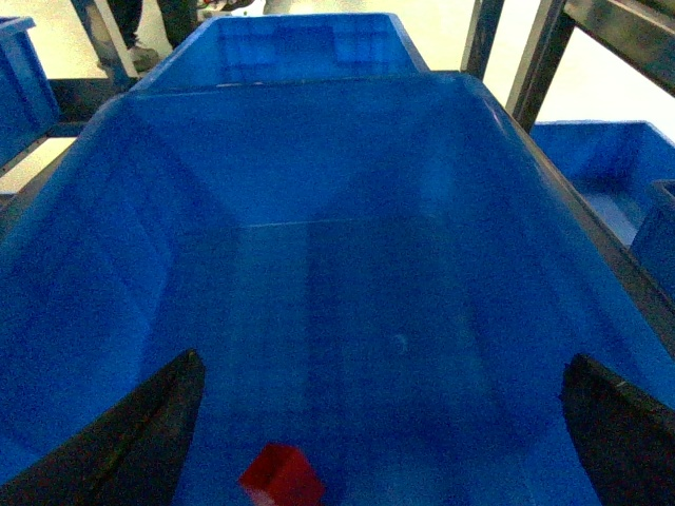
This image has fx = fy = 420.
Verify: the red block at pixel column 280, row 477 has smaller depth from the camera than the point at column 422, row 306.
Options: No | Yes
Yes
depth of the point at column 637, row 137
Options: 38.8cm | 23.9cm | 62.9cm | 102.0cm
102.0cm
When you look at this photo, can you tell me which of the two, the point at column 335, row 30 or the point at column 139, row 324, is positioned farther away from the camera that took it?
Options: the point at column 335, row 30 | the point at column 139, row 324
the point at column 335, row 30
need distance the point at column 637, row 137 to the red block at pixel column 280, row 477
Options: 60.5cm | 116.2cm
116.2cm
Is the point at column 235, row 248 in front of the point at column 381, row 452, as seen from the camera?
Options: Yes | No
No
